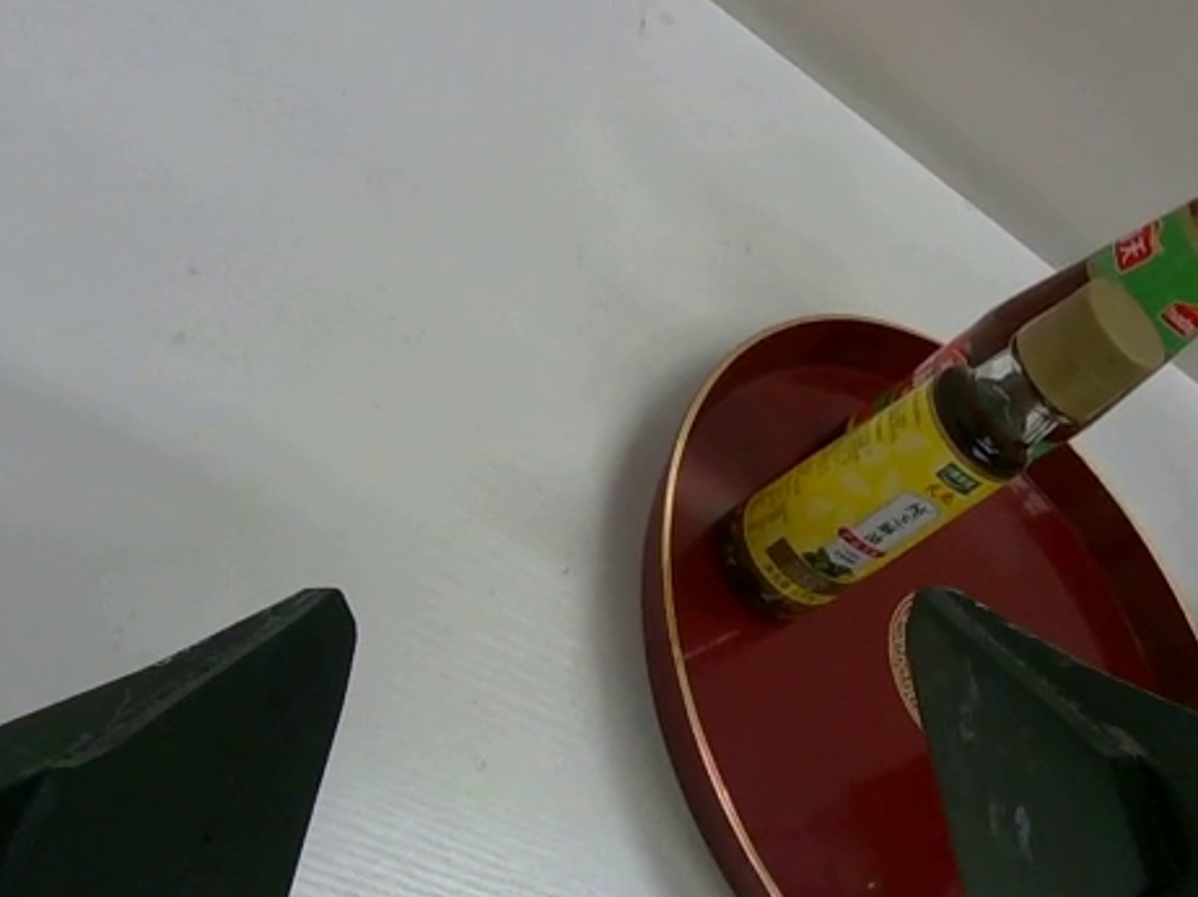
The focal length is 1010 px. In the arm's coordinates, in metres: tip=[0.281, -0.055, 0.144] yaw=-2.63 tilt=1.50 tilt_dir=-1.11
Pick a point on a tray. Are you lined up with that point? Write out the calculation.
Tray: pixel (789, 719)
Spot straight below the gripper: (325, 833)
Gap right in the image ≈ 0.143 m
Gap up in the image ≈ 0.059 m
Image right, in the arm's axes = (cos(yaw), sin(yaw)) = (cos(-2.63), sin(-2.63)) = (-0.872, -0.490)
Image up, in the arm's axes = (-sin(yaw), cos(yaw)) = (0.490, -0.872)
Move = gap right × image right + gap up × image up = 0.143 × (-0.872, -0.490) + 0.059 × (0.490, -0.872) = (-0.096, -0.122) m
Target = tip + move = (0.281, -0.055) + (-0.096, -0.122) = (0.185, -0.177) m
Distance to move = √((-0.096)² + (-0.122)²) = 0.155 m
Lined up (within 0.02 m)? 0.155 ≥ 0.02, so no
